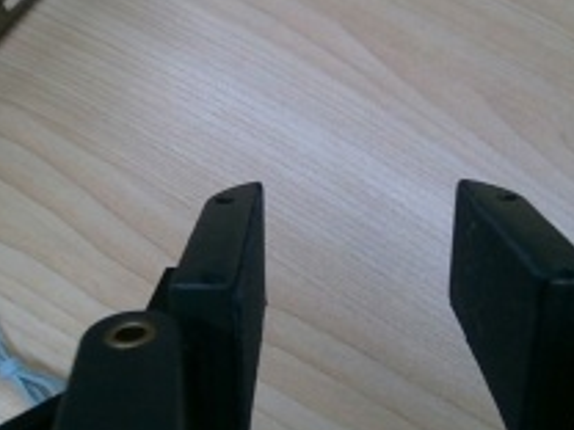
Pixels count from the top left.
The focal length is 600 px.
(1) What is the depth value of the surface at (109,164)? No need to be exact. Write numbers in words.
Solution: twenty-two centimetres
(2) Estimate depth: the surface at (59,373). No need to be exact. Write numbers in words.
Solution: nineteen centimetres
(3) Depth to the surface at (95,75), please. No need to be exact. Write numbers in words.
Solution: twenty-three centimetres
